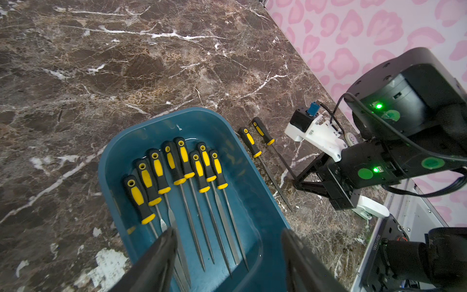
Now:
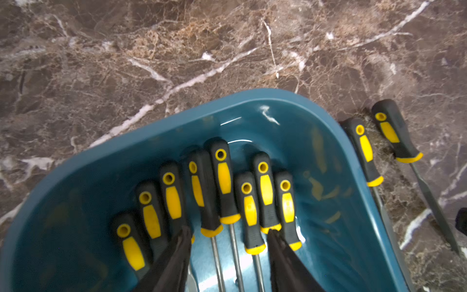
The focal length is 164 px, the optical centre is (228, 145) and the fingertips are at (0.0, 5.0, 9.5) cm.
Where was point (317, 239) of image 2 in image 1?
[237, 184]
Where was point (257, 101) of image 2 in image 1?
[194, 112]
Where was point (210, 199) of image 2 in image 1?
[178, 164]
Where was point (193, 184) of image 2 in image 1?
[168, 157]
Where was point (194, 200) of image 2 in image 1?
[169, 166]
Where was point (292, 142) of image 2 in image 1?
[215, 135]
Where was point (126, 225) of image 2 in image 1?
[132, 180]
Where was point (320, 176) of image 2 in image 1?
[232, 152]
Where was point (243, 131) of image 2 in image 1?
[192, 134]
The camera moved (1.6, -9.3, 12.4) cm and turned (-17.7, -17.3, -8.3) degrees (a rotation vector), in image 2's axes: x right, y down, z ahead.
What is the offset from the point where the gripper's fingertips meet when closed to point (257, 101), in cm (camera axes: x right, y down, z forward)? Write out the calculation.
Same point in image 1: (194, 112)
Lens distortion: small
With the camera's turn undone = (194, 112) rotated by (17.7, 17.3, 8.3) degrees = (253, 53)
Disparity in y = 53 - 101 = -48 px
Pixels from centre = 53 - 145 = -92 px
Depth = (focal length · move down - pixels from centre · move ahead) / disparity = (164 · (-9.3) - (-92) · 12.4) / (-48) = (-1525.2 - (-1140.8)) / (-48) = -384.4 / (-48) = 8.0 cm
Right of the camera ≈ 1.4 cm
Down from the camera ≈ -2.0 cm
From the fingertips = (right, down, depth) - fingertips = (1.4, -2.0, 8.0) - (0.0, 5.0, 9.5) = (1.4, -7.0, -1.5) cm
Between the fingers? no
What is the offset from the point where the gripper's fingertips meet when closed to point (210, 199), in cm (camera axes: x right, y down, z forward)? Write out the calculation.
Same point in image 1: (178, 164)
Lens distortion: small
With the camera's turn undone = (178, 164) rotated by (17.7, 17.3, 8.3) degrees = (230, 109)
Disparity in y = 109 - 199 = -90 px
Pixels from centre = 109 - 145 = -36 px
Depth = (focal length · move down - pixels from centre · move ahead) / disparity = (164 · (-9.3) - (-36) · 12.4) / (-90) = (-1525.2 - (-446.4)) / (-90) = -1078.8 / (-90) = 12.0 cm
Right of the camera ≈ -1.3 cm
Down from the camera ≈ 3.7 cm
From the fingertips = (right, down, depth) - fingertips = (-1.3, 3.7, 12.0) - (0.0, 5.0, 9.5) = (-1.3, -1.3, 2.5) cm
Between the fingers? no
